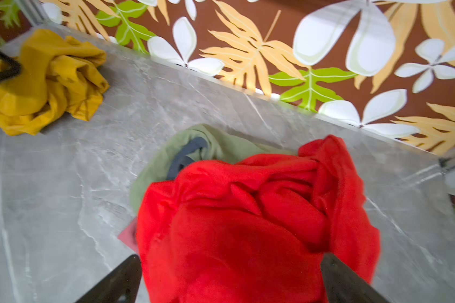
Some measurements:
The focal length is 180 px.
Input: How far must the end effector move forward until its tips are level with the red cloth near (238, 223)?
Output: 0.06m
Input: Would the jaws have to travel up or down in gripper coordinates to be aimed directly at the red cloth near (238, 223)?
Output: down
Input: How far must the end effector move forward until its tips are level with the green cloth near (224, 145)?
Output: 0.17m
